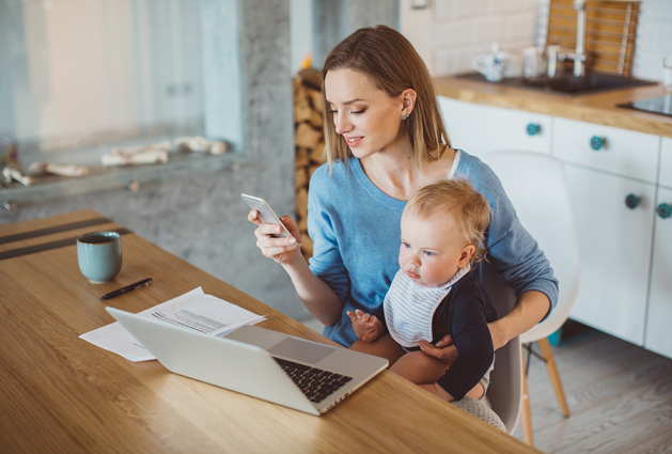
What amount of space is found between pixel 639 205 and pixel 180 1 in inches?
76.5

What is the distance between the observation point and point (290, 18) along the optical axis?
282 cm

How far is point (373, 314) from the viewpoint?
155cm

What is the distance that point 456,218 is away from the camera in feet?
4.22

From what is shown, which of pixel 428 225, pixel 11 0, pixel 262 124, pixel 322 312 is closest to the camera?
pixel 428 225

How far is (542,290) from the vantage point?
1.46 m

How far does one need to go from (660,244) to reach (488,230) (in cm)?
119

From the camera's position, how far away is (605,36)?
321 cm

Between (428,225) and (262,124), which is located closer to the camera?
(428,225)

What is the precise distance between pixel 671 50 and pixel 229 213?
211cm

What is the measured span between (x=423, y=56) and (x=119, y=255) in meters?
2.15

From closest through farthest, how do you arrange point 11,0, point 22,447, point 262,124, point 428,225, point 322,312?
1. point 22,447
2. point 428,225
3. point 322,312
4. point 11,0
5. point 262,124

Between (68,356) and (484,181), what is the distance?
913 millimetres

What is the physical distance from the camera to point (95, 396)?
1.03 m

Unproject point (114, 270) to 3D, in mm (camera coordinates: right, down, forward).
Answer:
(-491, 97, 1458)

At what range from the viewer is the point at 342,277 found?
1.62 meters

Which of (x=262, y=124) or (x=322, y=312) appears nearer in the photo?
(x=322, y=312)

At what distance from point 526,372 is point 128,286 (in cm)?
149

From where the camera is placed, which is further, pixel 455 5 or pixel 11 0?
pixel 455 5

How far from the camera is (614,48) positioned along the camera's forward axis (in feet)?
10.4

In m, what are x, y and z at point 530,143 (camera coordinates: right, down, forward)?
(0.80, -0.34, 2.71)

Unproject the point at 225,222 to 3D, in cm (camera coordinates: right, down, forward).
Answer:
(-48, -2, 288)

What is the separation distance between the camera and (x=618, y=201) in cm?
242
